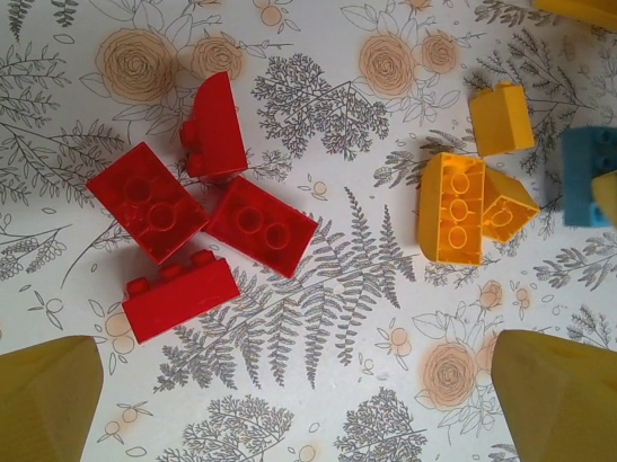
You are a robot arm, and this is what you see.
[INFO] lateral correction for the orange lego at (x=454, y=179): Right.
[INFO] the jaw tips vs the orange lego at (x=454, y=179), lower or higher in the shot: Lower.
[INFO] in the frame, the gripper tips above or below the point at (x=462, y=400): Above.
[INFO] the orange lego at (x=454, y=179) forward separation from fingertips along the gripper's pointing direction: 166 millimeters.
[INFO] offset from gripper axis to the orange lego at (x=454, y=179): Right: 95 millimeters and down: 34 millimeters.
